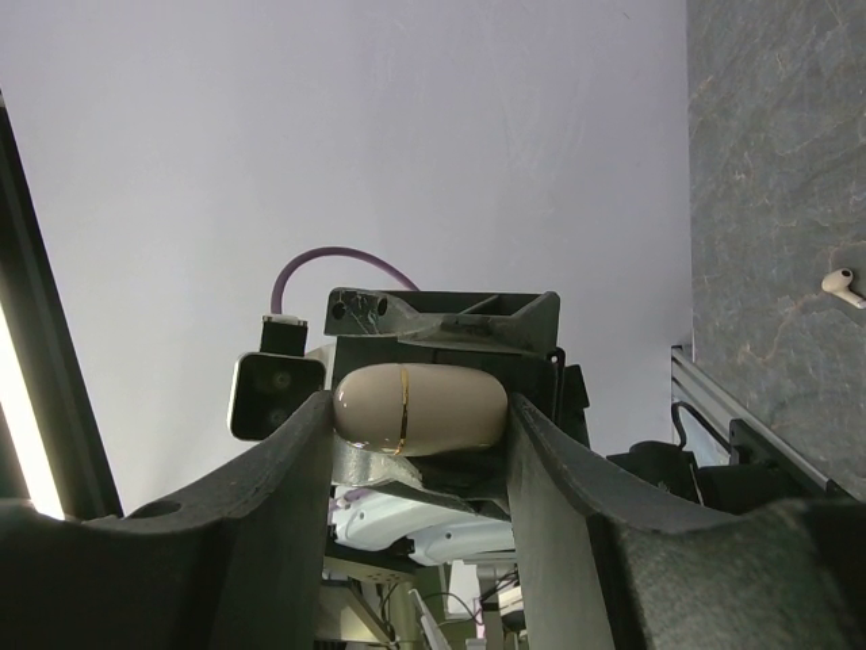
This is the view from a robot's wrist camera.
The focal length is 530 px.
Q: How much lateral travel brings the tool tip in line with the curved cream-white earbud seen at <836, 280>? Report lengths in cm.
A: Right by 27.4 centimetres.
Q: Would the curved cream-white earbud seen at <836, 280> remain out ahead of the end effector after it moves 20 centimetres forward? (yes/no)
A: No.
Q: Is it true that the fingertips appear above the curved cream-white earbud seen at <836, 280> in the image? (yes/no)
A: No.
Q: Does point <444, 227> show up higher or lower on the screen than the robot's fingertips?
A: Higher.
